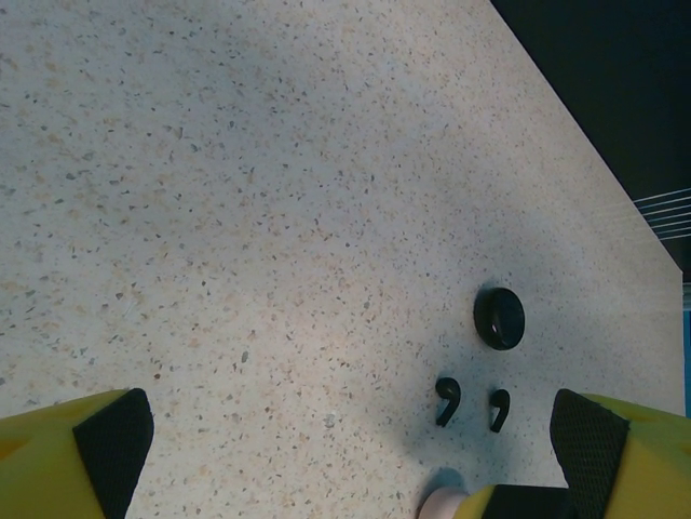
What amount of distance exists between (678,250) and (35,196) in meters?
0.83

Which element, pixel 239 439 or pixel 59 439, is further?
pixel 239 439

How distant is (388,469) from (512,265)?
0.21 m

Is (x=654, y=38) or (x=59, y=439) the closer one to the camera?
(x=59, y=439)

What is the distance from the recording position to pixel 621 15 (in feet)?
1.31

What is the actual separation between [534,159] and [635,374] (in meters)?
0.32

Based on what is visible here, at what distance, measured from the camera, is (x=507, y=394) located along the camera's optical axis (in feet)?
1.07

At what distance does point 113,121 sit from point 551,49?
44.7cm

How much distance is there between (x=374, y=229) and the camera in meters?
0.27

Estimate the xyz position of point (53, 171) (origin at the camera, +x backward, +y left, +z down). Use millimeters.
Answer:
(-168, 118, -35)

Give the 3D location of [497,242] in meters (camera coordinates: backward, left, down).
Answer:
(-0.363, -0.131, -0.014)

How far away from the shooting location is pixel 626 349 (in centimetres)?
51.8

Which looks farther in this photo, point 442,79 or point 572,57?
point 572,57

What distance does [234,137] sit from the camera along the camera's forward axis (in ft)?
0.72

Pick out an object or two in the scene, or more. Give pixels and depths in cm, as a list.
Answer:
- black case (499, 318): 31.8 cm

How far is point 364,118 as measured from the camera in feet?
0.93

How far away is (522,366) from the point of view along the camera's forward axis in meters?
0.36

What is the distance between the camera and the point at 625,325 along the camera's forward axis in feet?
1.73
